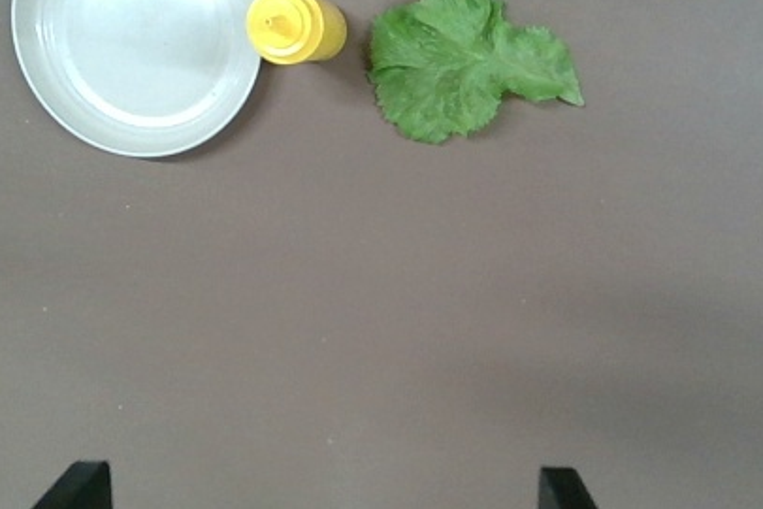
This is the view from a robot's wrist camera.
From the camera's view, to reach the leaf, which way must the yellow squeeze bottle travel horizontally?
right
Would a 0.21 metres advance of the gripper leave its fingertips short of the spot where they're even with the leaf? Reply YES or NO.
YES
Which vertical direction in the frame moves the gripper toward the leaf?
up
